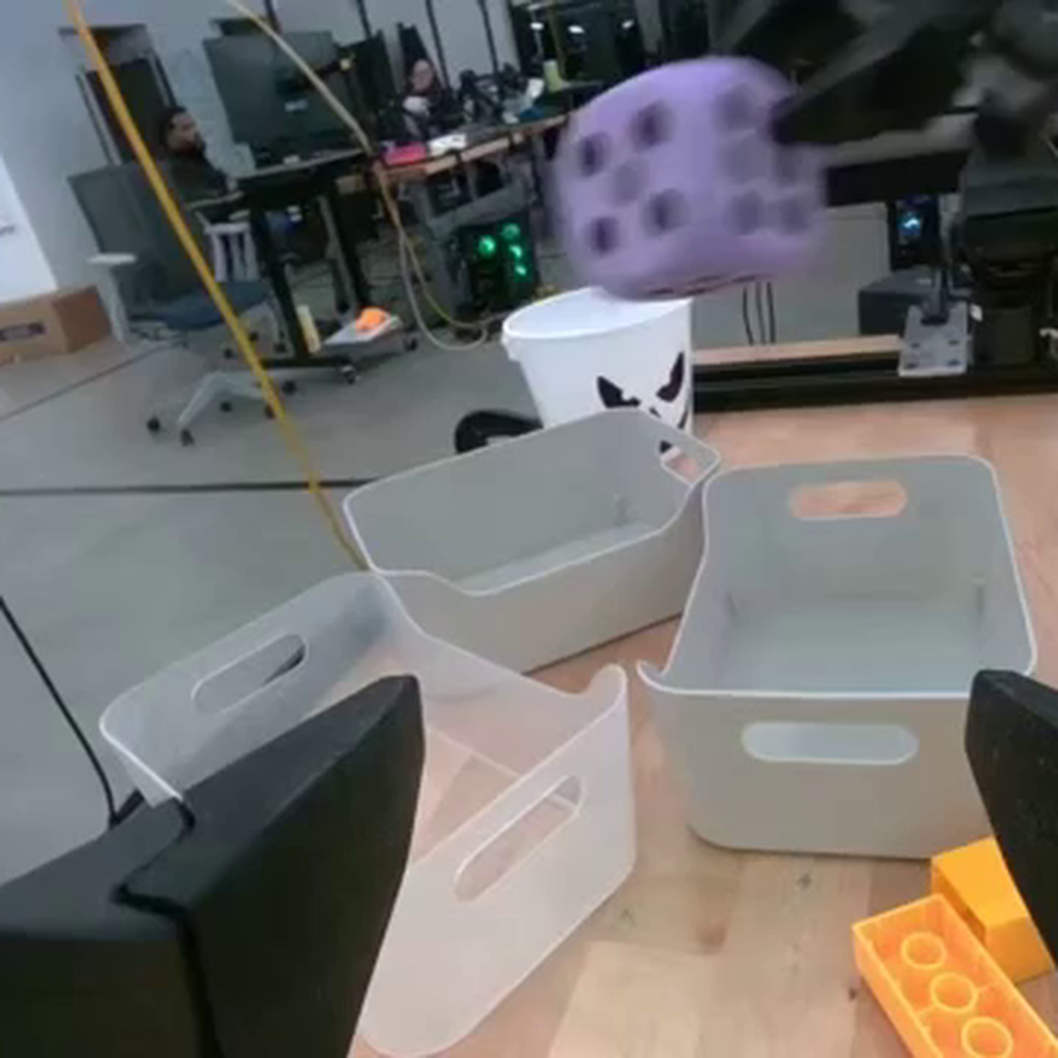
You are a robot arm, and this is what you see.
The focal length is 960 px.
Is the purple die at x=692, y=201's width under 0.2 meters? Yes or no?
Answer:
Yes.
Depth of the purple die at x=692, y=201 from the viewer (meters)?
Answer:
Roughly 0.364 meters.
